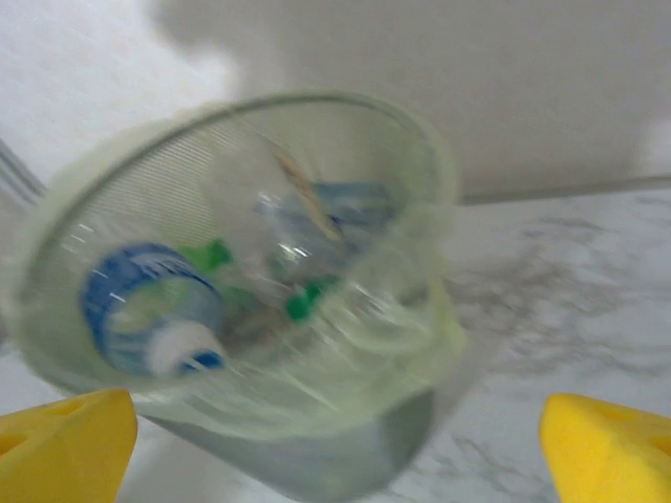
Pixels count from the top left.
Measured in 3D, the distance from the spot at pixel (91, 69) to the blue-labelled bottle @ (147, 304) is 52.6 centimetres.
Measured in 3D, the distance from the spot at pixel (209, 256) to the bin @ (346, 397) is 19.1 centimetres.
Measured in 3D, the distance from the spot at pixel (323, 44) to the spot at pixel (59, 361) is 44.4 centimetres.
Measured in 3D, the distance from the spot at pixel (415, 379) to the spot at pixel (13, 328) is 22.1 centimetres.
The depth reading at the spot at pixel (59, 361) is 19.5 centimetres.
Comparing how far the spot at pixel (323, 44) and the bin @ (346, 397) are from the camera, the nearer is the bin @ (346, 397).
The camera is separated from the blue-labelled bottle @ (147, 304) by 19.9 centimetres.
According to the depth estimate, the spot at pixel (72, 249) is 29.0 centimetres from the camera.
